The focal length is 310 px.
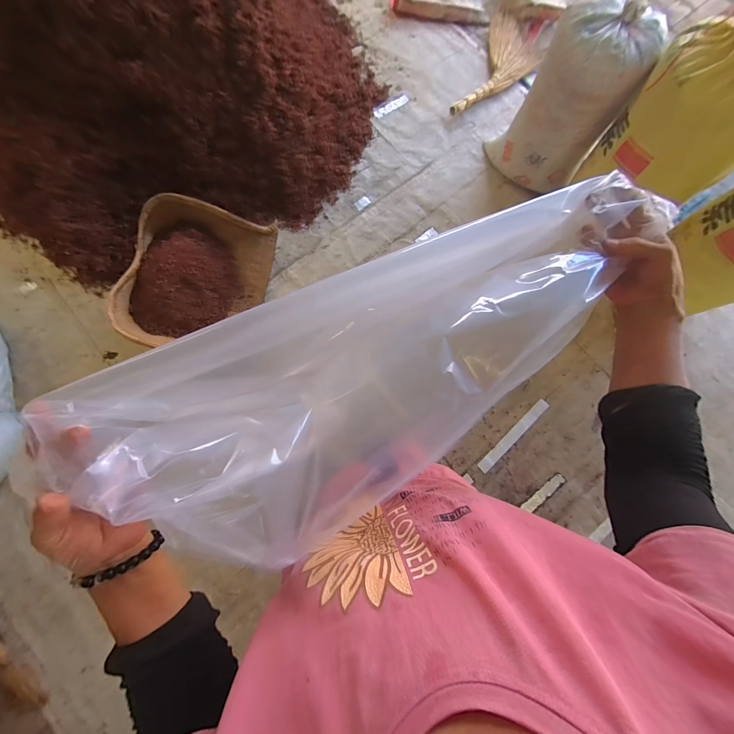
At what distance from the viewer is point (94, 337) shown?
1405 mm

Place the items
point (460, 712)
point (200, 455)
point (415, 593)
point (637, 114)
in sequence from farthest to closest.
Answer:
point (637, 114) > point (200, 455) > point (415, 593) > point (460, 712)

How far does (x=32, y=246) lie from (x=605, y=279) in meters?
2.258

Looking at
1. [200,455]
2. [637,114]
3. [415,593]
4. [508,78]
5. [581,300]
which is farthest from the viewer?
[508,78]

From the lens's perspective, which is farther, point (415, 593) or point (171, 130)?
point (171, 130)

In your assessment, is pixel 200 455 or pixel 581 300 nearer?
pixel 200 455

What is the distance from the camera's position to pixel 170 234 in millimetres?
1361

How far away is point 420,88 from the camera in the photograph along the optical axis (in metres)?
1.715

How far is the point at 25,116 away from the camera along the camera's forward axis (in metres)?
1.315

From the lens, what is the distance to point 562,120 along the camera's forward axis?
4.002ft

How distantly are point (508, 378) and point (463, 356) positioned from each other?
2.24 inches

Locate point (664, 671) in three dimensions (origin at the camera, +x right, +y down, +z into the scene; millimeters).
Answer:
(156, 159, 162)

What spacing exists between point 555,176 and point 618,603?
1752mm

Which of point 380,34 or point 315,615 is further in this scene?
point 380,34

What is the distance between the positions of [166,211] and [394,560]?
161.4 centimetres

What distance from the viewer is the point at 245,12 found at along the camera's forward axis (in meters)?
1.225

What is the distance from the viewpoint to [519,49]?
174.8 centimetres

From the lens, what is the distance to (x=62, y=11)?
1.032 meters

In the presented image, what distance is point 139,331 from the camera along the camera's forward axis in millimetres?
1285

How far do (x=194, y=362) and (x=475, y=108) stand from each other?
6.904ft

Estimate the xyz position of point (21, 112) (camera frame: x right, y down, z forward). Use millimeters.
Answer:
(-1459, -1075, 1304)

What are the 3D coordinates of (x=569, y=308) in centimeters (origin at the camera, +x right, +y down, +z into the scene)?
(22.1, -6.4, 33.8)

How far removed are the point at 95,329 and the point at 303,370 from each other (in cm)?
160.5
